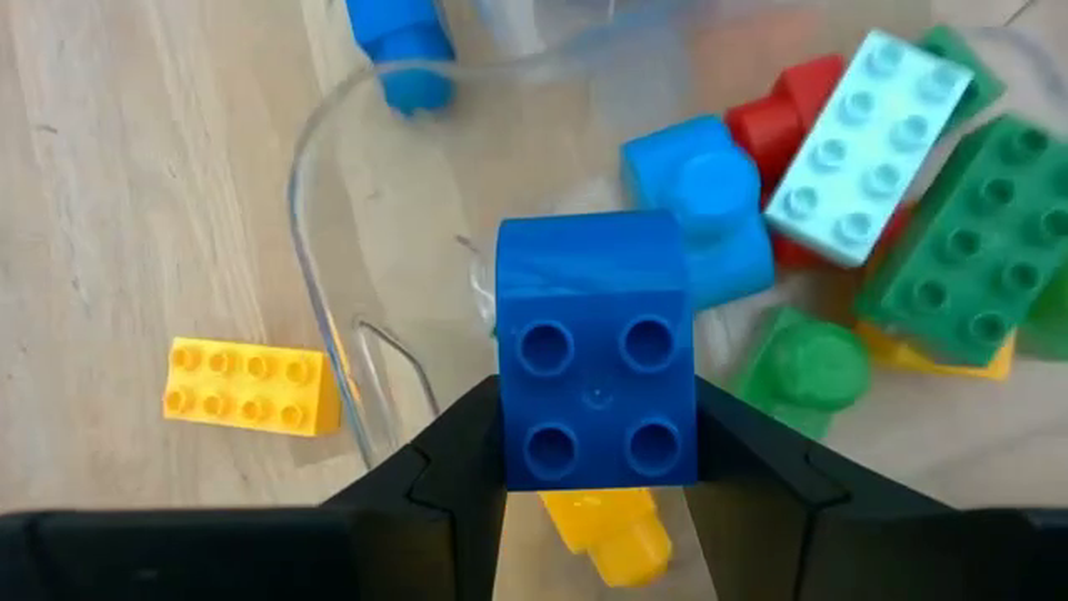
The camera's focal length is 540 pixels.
**Question:** Need the blue brick seen at (593, 376)'s length. Give it in inches. Leave out the unit.
**Answer:** 1.8

**Question:** Measured side to side, is the blue brick seen at (593, 376) larger than 0.6 inches? Yes or no?
**Answer:** Yes.

